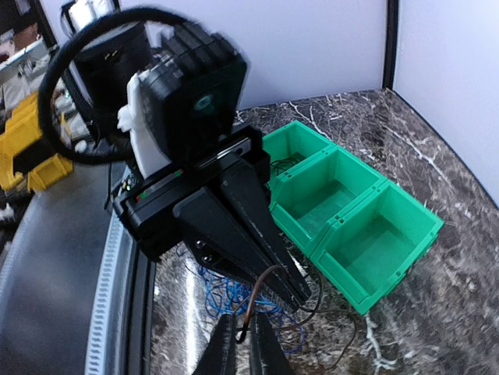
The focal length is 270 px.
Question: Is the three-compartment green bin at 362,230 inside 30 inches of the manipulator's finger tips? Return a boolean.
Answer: True

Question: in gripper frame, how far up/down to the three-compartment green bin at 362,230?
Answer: Down 6.4 inches

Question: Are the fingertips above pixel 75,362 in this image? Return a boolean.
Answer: True

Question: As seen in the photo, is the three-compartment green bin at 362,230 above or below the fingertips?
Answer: Above

